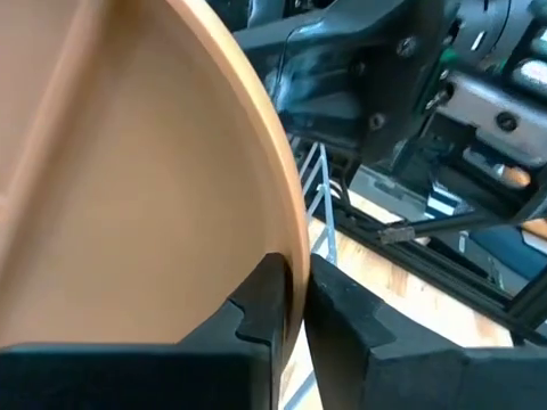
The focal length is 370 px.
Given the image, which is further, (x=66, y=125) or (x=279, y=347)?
(x=66, y=125)

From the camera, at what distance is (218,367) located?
0.112 feet

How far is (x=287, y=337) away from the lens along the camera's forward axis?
0.303ft

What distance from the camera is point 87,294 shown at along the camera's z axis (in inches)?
4.93

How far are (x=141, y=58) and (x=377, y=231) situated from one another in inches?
21.39

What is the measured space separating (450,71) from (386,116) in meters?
0.023

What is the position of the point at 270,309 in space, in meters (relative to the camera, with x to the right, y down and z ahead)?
(-0.001, 0.020, 0.070)

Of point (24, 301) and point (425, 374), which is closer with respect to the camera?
point (425, 374)

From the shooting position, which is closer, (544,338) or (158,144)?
(158,144)

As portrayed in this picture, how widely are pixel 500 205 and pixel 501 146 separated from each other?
0.021 metres

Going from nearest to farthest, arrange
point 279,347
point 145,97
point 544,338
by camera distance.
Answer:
1. point 279,347
2. point 145,97
3. point 544,338

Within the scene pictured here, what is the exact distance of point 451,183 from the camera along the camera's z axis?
5.37 inches

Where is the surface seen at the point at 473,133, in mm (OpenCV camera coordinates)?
(69, -24, 131)

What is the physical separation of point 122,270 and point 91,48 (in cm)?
7.0

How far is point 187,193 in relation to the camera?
0.371ft

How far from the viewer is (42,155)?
0.368 feet

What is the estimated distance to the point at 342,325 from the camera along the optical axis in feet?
0.225

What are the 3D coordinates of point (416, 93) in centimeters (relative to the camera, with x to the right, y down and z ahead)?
(4.6, -3.6, 12.2)

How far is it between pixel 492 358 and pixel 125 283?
11.4 cm

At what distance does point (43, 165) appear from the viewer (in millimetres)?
113

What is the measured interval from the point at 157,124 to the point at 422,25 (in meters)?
0.083

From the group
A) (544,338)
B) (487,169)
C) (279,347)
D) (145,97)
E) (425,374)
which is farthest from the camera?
(544,338)

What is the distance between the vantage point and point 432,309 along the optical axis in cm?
52.4
